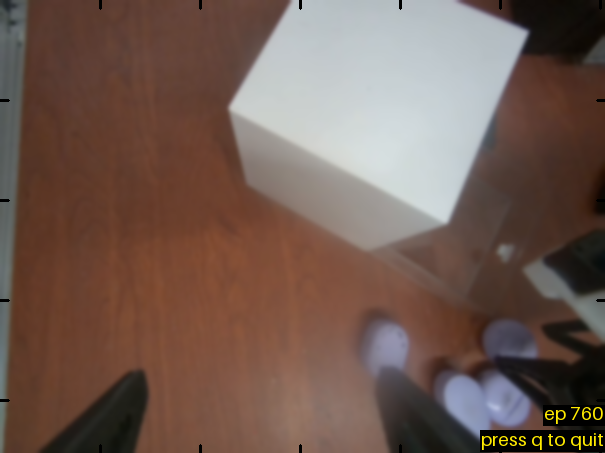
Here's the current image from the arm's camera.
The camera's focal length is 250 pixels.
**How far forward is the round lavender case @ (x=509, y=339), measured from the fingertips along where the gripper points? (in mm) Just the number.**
130

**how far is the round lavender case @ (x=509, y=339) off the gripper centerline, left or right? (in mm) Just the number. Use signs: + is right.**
262

